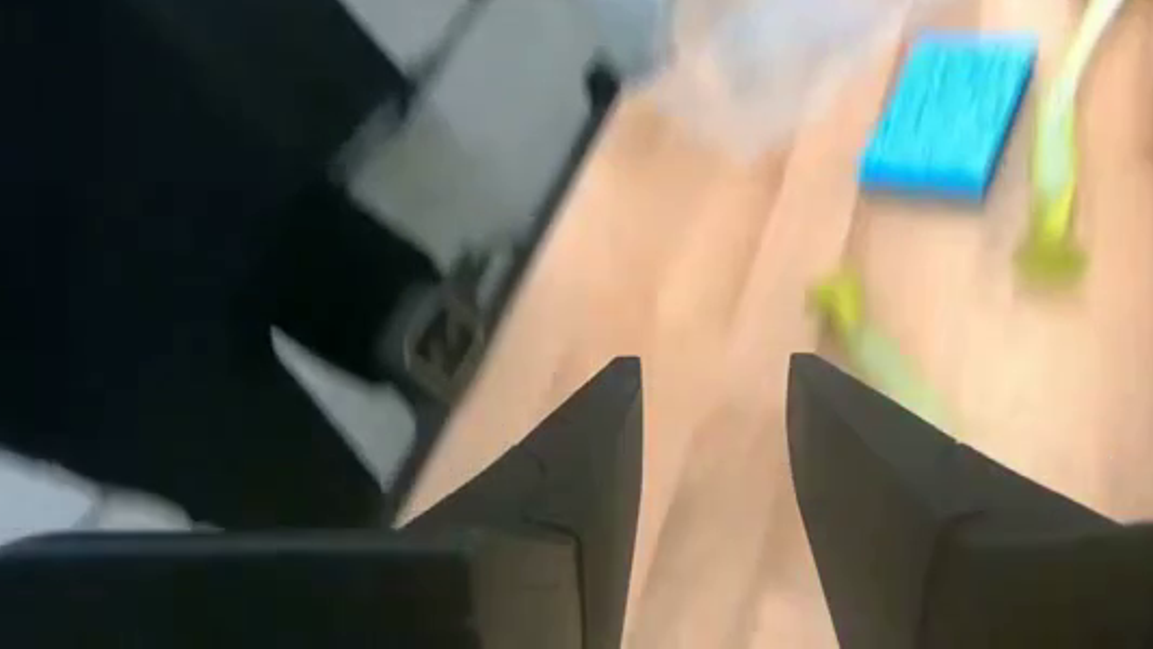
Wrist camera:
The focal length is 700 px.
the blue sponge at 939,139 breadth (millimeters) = 65
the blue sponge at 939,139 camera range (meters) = 0.359
